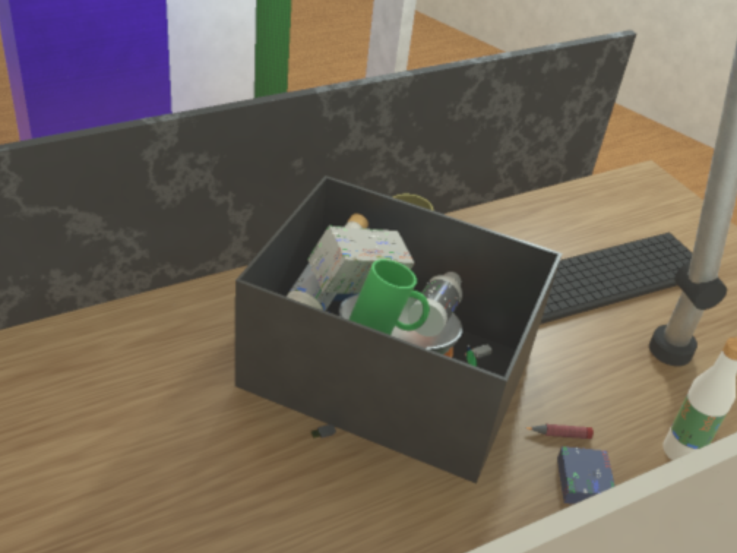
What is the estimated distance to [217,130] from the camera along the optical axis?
5.325 ft

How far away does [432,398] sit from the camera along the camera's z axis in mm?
1253

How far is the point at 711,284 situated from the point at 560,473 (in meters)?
0.388

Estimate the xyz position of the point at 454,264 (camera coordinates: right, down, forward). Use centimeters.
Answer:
(13.9, -2.0, 148.5)

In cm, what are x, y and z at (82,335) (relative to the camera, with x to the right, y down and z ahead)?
(-46.4, 9.6, 146.4)

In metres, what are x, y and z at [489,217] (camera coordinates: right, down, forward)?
(0.241, -0.118, 1.825)

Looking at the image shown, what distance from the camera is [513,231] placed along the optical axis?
1.796 meters

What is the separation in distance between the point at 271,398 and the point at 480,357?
1.183 ft

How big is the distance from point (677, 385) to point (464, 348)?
1.174ft

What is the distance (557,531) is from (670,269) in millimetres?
1066

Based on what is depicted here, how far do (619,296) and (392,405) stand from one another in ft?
1.882

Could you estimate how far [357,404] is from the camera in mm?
1323

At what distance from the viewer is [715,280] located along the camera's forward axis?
56.83 inches

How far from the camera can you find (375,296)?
1.272m

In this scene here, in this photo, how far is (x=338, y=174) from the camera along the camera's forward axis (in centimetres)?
183.4

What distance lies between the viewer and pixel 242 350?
1356 millimetres

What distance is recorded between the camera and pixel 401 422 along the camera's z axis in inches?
51.44
